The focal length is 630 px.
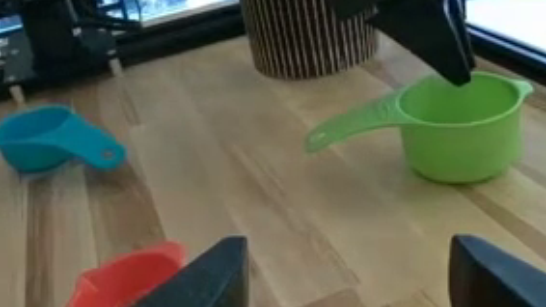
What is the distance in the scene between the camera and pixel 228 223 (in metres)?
0.405

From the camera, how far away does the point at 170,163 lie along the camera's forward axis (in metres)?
0.494

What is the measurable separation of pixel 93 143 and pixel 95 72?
248 mm

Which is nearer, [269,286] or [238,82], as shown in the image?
[269,286]

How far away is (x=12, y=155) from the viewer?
507 millimetres

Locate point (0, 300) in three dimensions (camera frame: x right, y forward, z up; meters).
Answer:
(-0.162, 0.376, -0.088)

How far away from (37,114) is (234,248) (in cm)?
49.3

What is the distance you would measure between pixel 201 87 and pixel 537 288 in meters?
0.561

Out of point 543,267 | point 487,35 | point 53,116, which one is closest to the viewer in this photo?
point 543,267

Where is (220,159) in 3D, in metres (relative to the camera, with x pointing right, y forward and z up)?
(-0.040, 0.486, -0.005)

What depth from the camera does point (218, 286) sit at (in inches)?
3.20

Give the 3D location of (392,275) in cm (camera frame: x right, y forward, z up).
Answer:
(6.5, 33.4, -6.6)

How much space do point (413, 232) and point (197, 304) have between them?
302 millimetres

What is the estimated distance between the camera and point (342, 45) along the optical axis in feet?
1.932

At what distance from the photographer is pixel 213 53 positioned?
718 mm

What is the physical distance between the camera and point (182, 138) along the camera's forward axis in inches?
20.84

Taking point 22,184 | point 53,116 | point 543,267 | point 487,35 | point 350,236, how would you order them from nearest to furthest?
point 543,267 → point 350,236 → point 22,184 → point 53,116 → point 487,35

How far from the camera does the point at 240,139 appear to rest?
1.663 feet

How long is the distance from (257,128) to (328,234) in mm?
169

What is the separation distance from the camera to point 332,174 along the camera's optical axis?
1.430 feet

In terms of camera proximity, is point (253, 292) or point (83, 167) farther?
point (83, 167)

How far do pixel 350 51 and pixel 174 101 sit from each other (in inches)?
6.92

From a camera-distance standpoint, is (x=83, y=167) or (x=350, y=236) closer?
(x=350, y=236)
